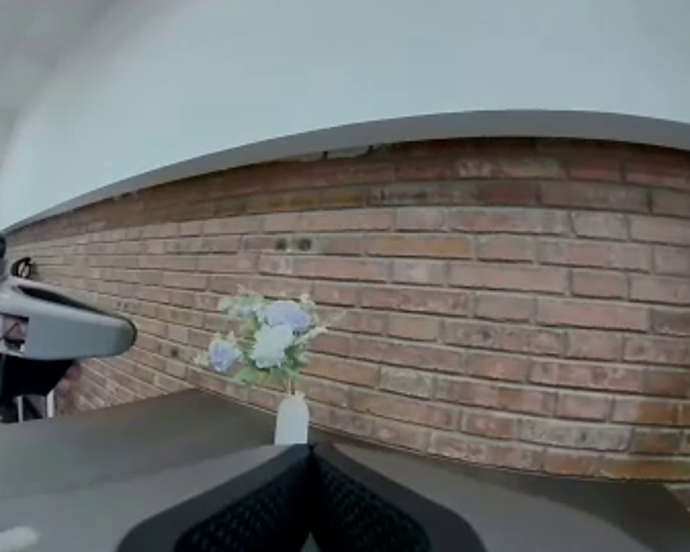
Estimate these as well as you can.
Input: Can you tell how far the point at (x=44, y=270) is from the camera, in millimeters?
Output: 1467 mm
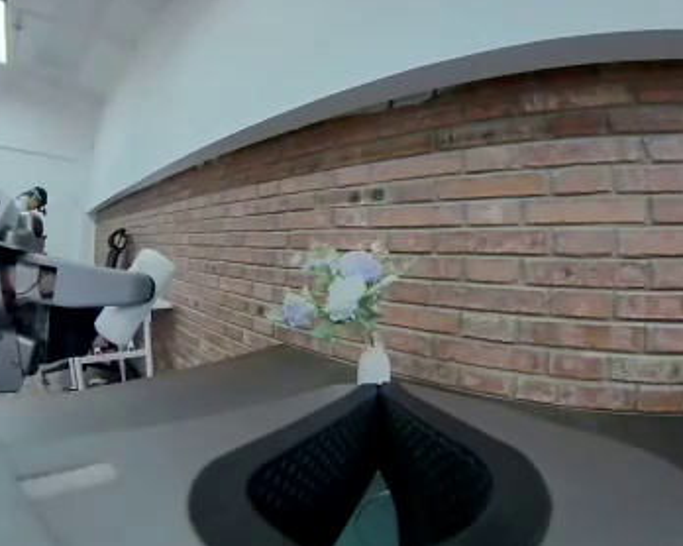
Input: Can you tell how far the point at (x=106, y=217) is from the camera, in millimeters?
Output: 2812 mm
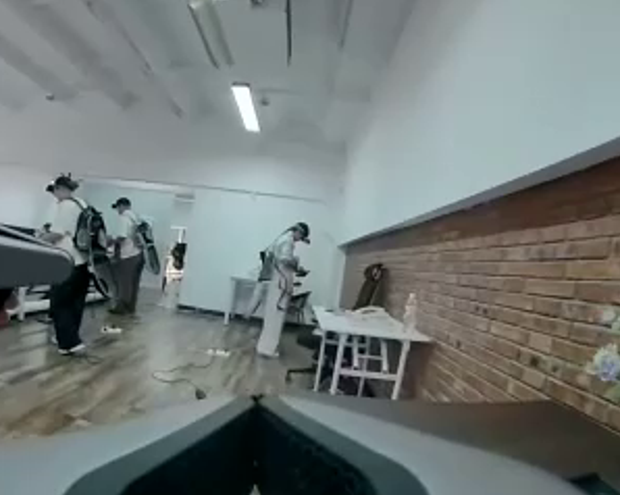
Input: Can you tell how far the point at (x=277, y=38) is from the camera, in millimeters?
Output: 2356 mm
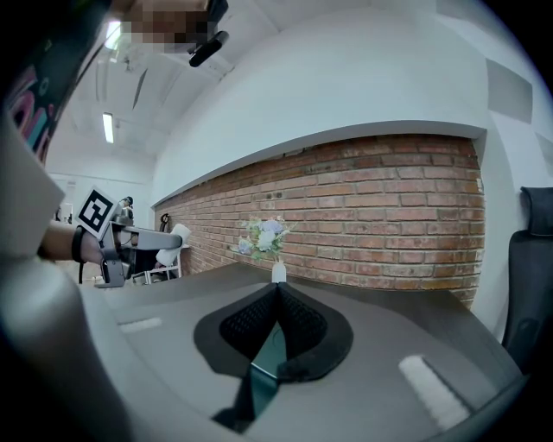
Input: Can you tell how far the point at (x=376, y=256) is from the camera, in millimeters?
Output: 457 mm
